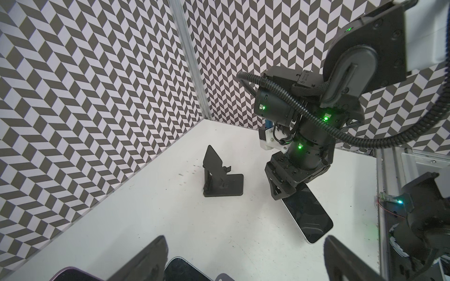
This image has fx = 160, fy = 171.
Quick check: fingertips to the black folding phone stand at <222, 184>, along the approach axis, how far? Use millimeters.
286 mm

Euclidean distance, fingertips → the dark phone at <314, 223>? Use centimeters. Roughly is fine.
25 cm

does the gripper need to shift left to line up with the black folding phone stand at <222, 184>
yep

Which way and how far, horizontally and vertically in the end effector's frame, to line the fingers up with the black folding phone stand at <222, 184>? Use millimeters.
left by 47 mm, down by 178 mm

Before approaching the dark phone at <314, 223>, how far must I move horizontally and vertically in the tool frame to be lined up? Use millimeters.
right by 137 mm, down by 153 mm

